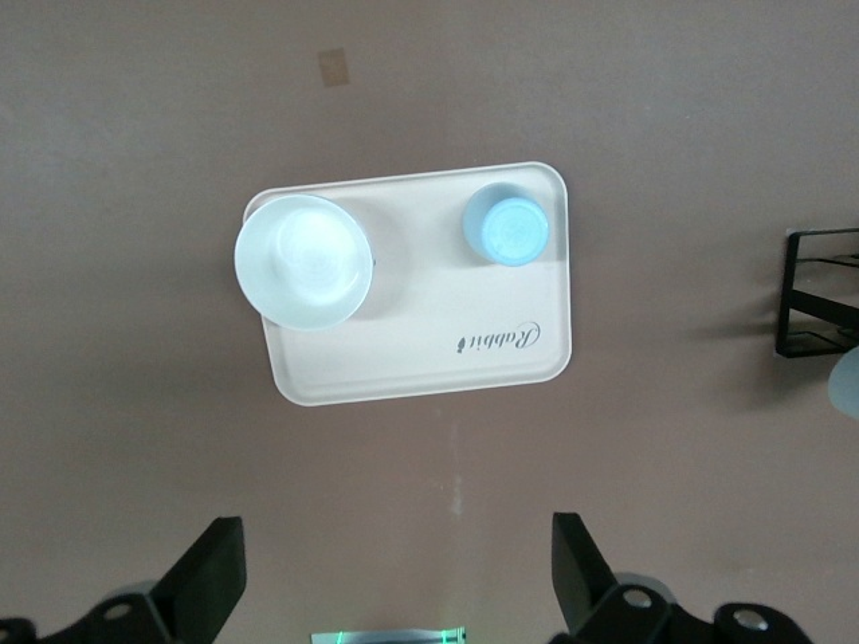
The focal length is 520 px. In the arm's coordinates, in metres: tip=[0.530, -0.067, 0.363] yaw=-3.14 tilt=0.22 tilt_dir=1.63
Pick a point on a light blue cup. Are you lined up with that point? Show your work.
Light blue cup: at (505, 227)
Where the gripper would land: (417, 277)
Gap right in the picture ≈ 0.073 m
Gap up in the picture ≈ 0.058 m
Picture right, in the arm's axes = (cos(yaw), sin(yaw)) = (cos(-3.14), sin(-3.14)) = (-1.000, -0.002)
Picture up, in the arm's axes = (-sin(yaw), cos(yaw)) = (0.002, -1.000)
Move = gap right · picture right + gap up · picture up = 0.073 · (-1.000, -0.002) + 0.058 · (0.002, -1.000) = (-0.073, -0.058) m
New position = tip + move = (0.530, -0.067) + (-0.073, -0.058) = (0.457, -0.125) m
Distance to move = √((-0.073)² + (-0.058)²) = 0.093 m
Lined up (within 0.02 m)? 0.093 ≥ 0.02, so no
